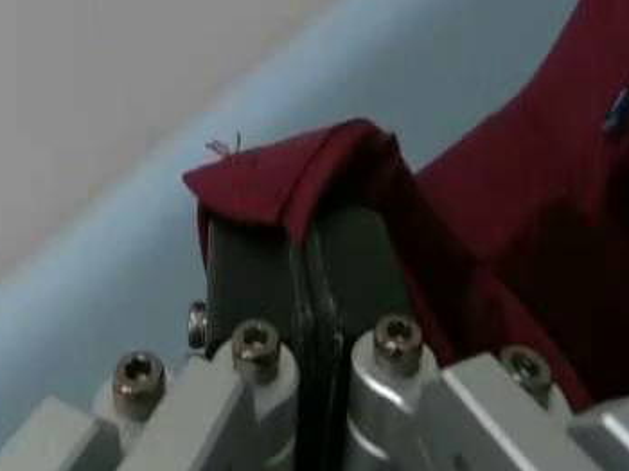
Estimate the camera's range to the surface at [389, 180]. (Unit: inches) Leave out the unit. 5.6
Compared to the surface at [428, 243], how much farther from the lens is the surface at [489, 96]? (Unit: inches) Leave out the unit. 20.9
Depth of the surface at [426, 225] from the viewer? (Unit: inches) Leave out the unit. 5.9
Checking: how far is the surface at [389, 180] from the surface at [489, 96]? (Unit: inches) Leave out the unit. 22.7
